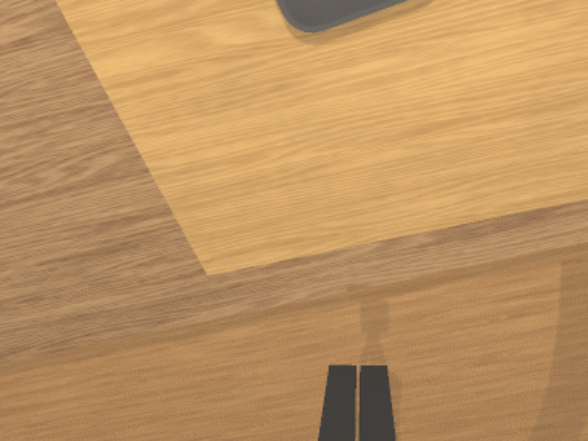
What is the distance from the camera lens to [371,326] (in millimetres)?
1467

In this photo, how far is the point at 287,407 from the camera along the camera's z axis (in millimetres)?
1688

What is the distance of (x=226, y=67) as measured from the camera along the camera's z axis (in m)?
0.402

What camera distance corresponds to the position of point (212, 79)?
0.408m

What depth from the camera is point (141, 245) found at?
0.509 m

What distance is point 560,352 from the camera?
4.889ft

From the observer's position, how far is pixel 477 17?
1.200 feet

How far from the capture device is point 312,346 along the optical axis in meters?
1.524
